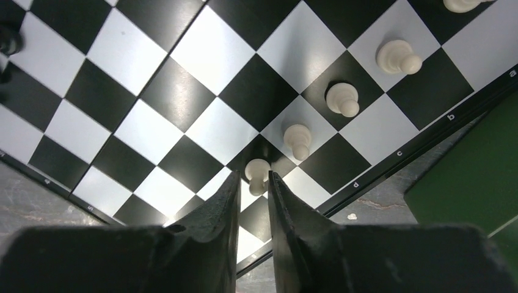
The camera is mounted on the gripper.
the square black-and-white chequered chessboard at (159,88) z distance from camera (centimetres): 14
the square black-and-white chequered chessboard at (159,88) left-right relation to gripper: left
